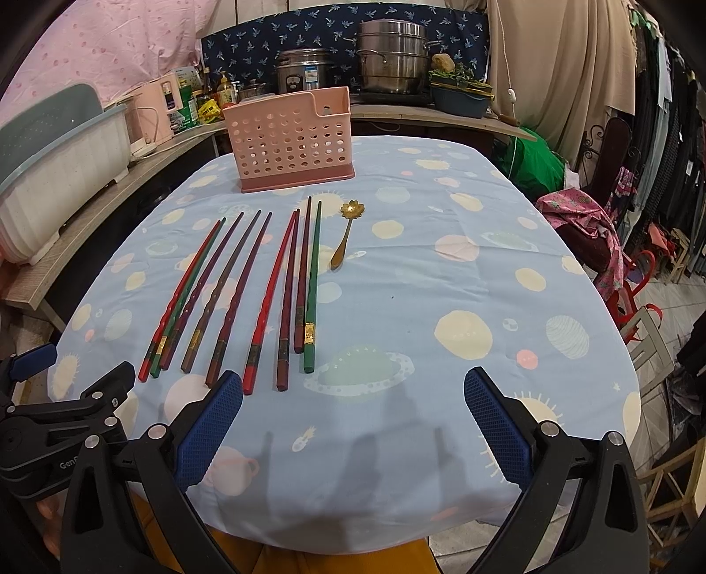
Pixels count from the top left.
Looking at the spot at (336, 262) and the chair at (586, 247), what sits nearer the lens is the spot at (336, 262).
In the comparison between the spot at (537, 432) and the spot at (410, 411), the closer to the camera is the spot at (537, 432).
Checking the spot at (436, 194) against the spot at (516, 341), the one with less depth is the spot at (516, 341).
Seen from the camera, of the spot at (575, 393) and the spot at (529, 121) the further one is the spot at (529, 121).
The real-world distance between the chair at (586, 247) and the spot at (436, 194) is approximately 87.5 centimetres.
